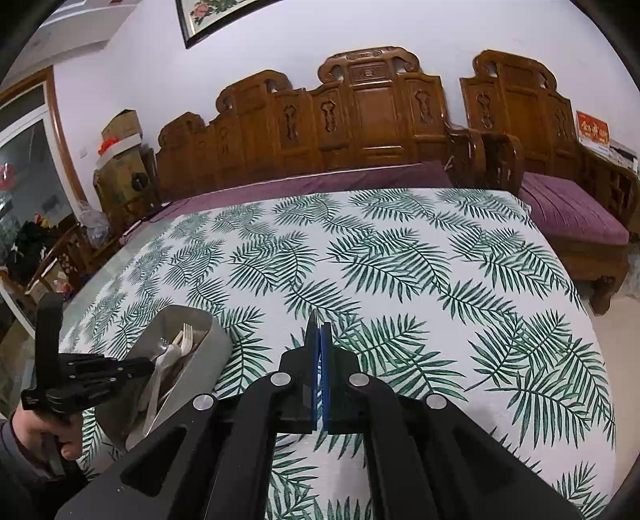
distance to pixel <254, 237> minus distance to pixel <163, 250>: -9 cm
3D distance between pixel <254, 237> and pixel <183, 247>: 22 cm
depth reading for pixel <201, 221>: 73 cm
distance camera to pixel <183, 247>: 59 cm
